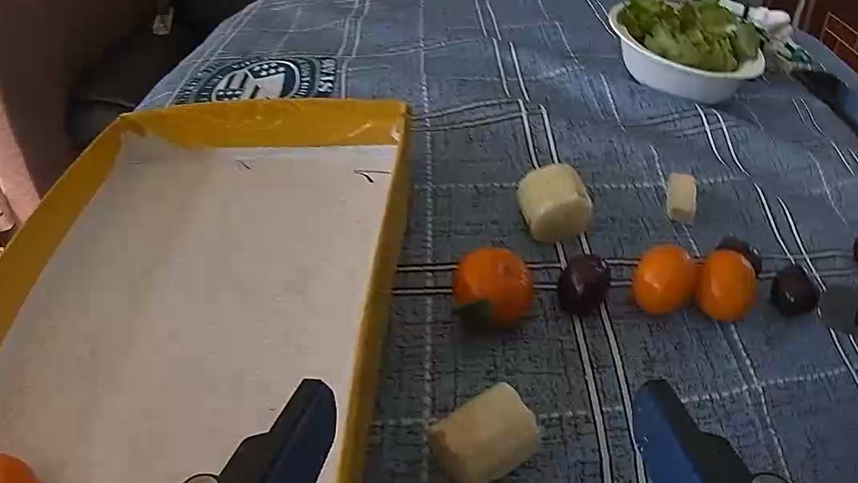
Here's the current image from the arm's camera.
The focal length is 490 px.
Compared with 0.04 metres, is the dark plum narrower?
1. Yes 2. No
1. Yes
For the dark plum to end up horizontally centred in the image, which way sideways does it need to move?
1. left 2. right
1. left
